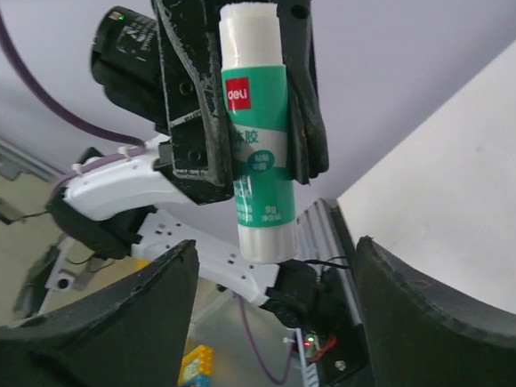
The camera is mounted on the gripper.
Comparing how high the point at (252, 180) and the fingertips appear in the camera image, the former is higher.
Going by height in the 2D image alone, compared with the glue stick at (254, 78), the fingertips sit lower.
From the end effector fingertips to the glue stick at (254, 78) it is 6.7 cm.
